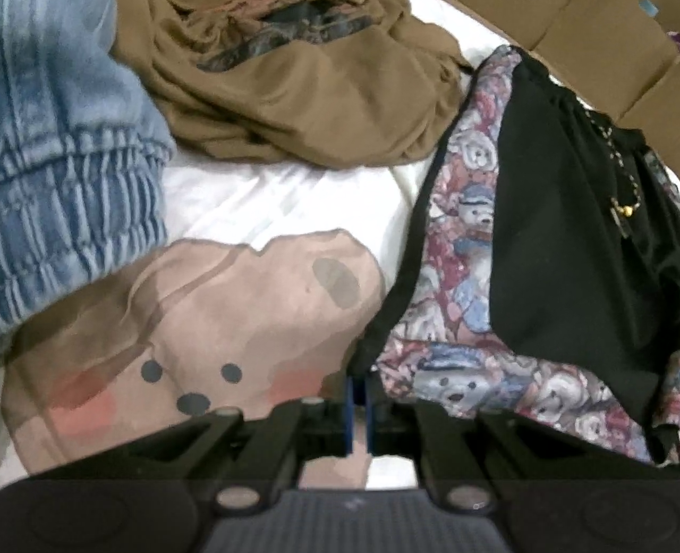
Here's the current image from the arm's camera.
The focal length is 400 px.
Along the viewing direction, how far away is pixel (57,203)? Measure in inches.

3.6 in from the camera.

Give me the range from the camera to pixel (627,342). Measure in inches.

Around 11.0 in.

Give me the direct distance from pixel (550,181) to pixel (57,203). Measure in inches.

About 14.9 in, straight-line.

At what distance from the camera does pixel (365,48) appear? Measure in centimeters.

Depth: 25.5 cm.

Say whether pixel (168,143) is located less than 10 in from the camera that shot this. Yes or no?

Yes.

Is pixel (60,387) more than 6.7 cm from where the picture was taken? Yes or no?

Yes.

